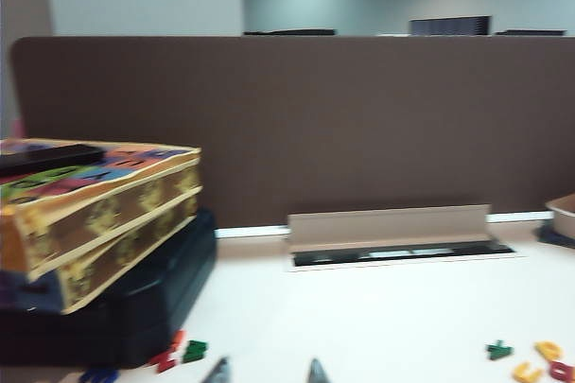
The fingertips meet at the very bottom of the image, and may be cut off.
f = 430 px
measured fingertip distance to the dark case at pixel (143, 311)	15 inches.
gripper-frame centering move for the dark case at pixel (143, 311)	Left: 6 inches and down: 9 inches.
